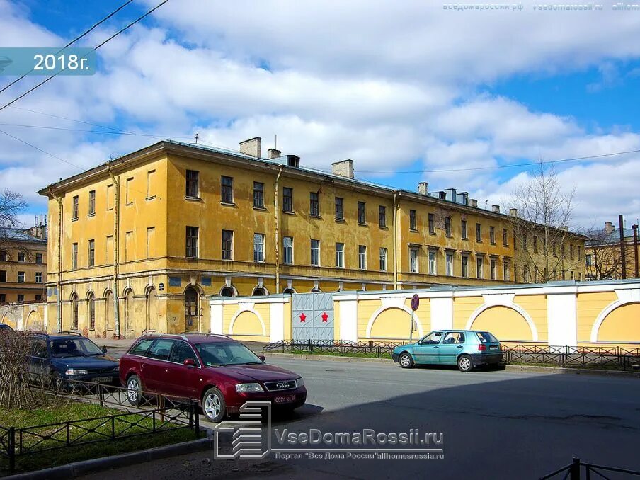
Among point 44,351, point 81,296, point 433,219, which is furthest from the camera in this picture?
point 433,219

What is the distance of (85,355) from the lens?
16644 mm

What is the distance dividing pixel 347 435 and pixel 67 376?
7686 mm

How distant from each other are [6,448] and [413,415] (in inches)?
272

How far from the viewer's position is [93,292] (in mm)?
46595

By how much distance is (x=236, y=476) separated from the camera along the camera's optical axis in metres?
8.03

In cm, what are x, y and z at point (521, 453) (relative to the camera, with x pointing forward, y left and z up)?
(881, -276, -293)

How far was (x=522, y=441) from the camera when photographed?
961 centimetres

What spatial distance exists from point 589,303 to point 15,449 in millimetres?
23445

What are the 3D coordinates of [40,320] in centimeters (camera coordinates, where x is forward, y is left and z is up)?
(5296, 2288, -657)

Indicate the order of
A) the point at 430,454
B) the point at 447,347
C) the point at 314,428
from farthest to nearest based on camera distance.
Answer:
the point at 447,347 → the point at 314,428 → the point at 430,454

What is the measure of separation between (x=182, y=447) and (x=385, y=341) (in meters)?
24.9

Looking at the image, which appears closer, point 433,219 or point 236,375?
point 236,375

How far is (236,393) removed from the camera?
11145 mm

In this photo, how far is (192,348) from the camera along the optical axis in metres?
12.5

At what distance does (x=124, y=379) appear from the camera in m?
14.0

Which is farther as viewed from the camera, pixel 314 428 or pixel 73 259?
pixel 73 259

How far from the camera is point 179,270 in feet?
132

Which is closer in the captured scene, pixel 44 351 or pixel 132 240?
pixel 44 351

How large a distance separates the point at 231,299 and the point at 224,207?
6.45 meters

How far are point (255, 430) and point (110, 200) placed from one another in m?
38.4

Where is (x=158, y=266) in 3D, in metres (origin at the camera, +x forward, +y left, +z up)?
(40.04, 9.97, -1.64)

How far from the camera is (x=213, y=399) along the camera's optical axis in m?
11.5
